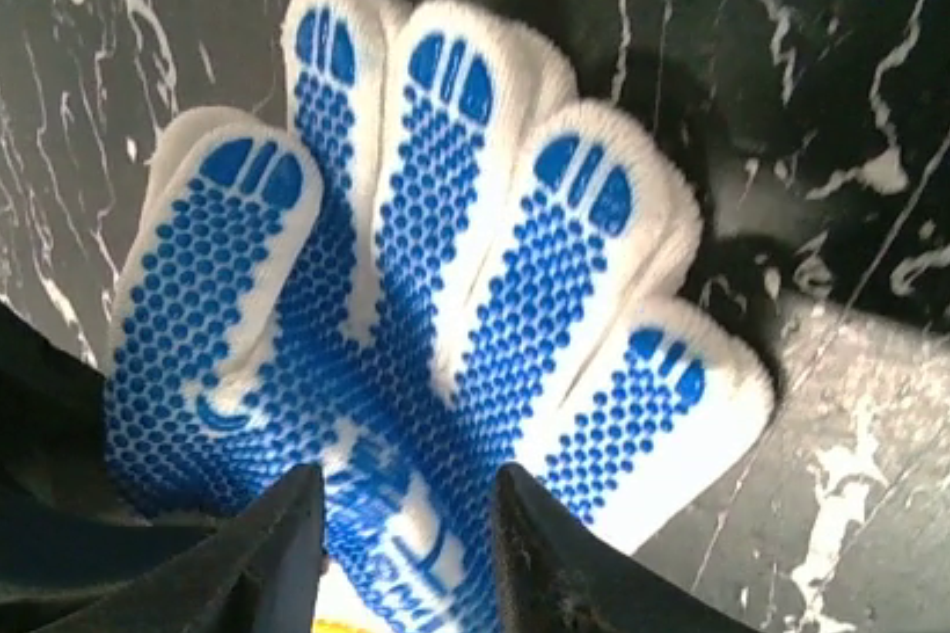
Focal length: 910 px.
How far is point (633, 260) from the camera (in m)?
0.155
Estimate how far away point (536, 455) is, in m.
0.191
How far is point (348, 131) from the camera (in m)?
0.188
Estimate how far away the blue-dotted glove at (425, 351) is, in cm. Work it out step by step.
Actual span ~ 13.7 cm
Edges: (178, 117), (632, 548)
Span in the image = sqrt((632 - 178)**2 + (548 - 117)**2) = 626 px
Distance = focal length * actual span / span in the image = 910 * 13.7 / 626 = 19.9 cm
